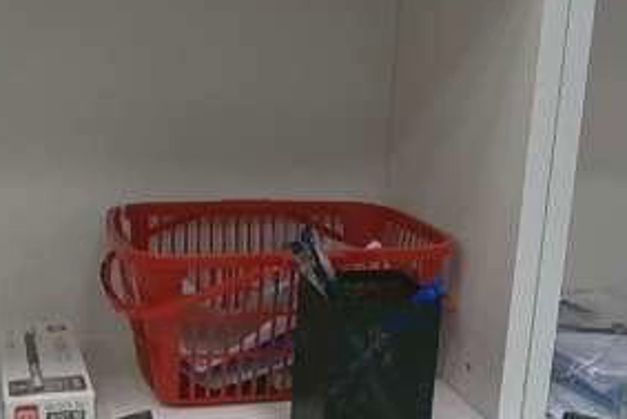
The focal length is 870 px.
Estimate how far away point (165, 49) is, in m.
0.71
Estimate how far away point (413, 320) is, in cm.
52.9
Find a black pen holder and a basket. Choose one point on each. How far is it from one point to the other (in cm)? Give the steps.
Black pen holder: at (364, 340), depth ≈ 52.4 cm
Basket: at (202, 273), depth ≈ 57.6 cm
Difference in the image plane ≈ 11.1 cm
Depth difference = 57.6 − 52.4 = 5.2 cm
Total distance = √(difference in the image plane² + depth difference²) = √(11.1² + 5.2²) = 12.3 cm
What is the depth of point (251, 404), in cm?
62.5
